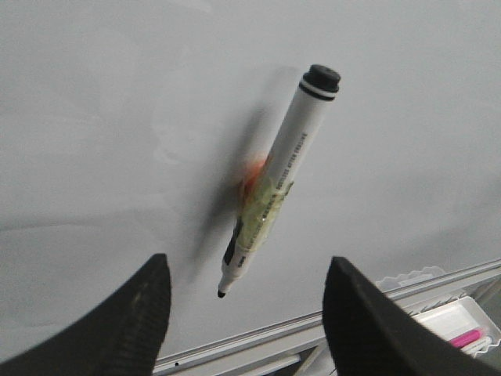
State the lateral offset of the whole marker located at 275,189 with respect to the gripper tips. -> Close to 1.2 centimeters right.
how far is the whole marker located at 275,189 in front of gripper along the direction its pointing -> 5.9 centimeters forward.
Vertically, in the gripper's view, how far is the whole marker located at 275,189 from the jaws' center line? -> About 0.5 centimeters up.
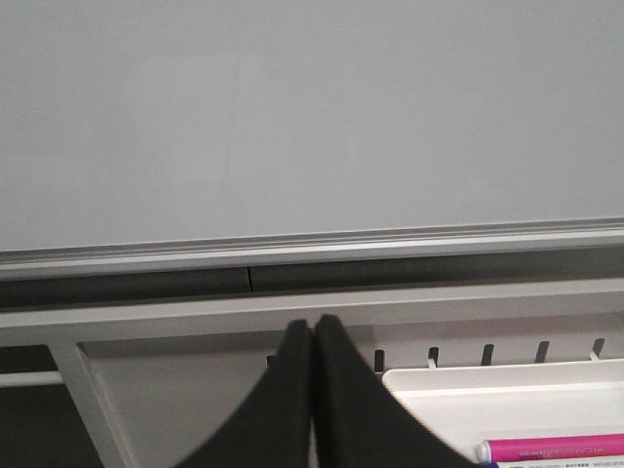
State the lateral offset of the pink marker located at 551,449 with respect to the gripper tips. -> Close to 16.3 centimeters right.
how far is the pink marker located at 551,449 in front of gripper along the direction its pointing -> 15.4 centimeters forward.
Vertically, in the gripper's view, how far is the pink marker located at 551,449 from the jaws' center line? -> About 19.0 centimeters down.
